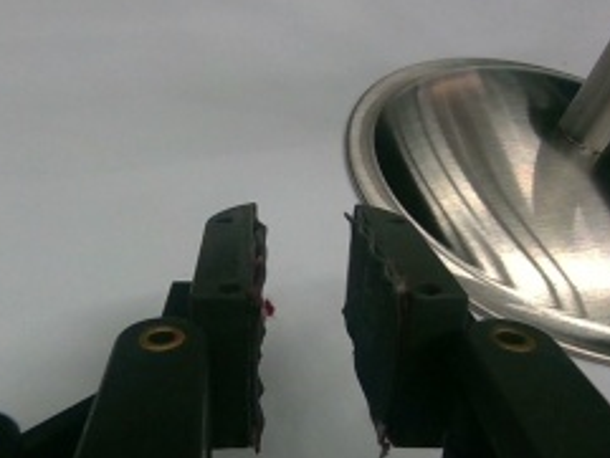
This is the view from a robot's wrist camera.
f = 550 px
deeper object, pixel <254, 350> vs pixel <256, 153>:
pixel <256, 153>
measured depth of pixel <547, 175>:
0.189 metres
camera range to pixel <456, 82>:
0.225 metres
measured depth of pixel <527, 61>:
0.256 metres
